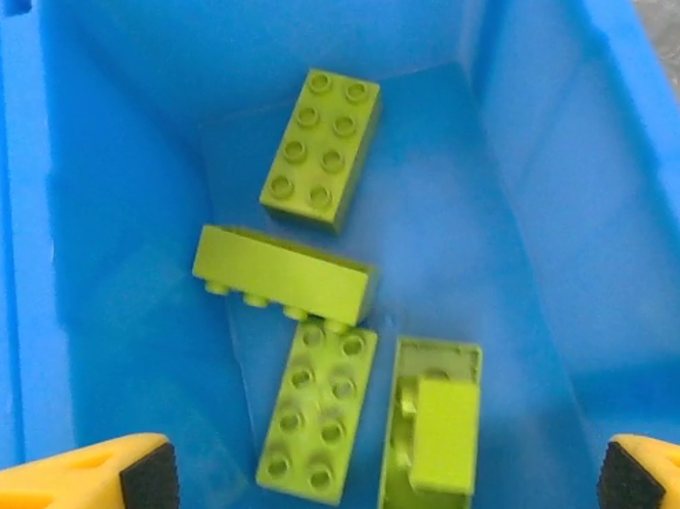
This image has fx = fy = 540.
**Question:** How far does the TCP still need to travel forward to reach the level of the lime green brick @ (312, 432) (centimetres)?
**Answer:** Something like 8.0 cm.

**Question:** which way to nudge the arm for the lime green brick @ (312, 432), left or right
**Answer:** From what I can see, left.

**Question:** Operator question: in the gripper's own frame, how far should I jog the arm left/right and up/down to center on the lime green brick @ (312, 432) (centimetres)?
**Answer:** Go 2.7 cm left and 7.1 cm down.

